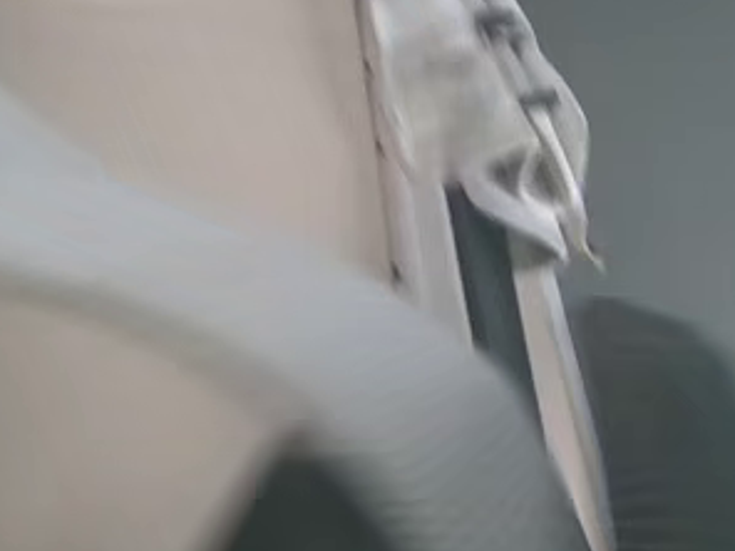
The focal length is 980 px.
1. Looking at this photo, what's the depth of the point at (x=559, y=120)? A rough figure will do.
38 cm
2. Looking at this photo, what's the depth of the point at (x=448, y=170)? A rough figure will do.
34 cm
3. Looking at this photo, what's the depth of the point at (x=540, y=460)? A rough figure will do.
7 cm
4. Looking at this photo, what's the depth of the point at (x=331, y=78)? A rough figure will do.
37 cm
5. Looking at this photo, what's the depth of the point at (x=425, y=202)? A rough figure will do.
34 cm
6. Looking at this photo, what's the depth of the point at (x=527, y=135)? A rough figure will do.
37 cm
